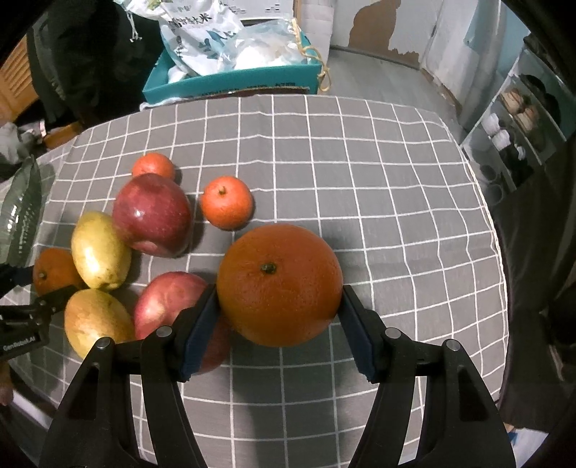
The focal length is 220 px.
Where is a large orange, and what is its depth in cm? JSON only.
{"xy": [279, 283], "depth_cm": 8.8}
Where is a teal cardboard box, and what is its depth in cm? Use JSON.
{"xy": [302, 77], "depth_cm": 34.0}
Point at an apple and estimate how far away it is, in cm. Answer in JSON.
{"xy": [151, 212], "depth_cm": 13.8}
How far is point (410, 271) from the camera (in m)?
0.18
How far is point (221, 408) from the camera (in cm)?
12.9
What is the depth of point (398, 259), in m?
0.18
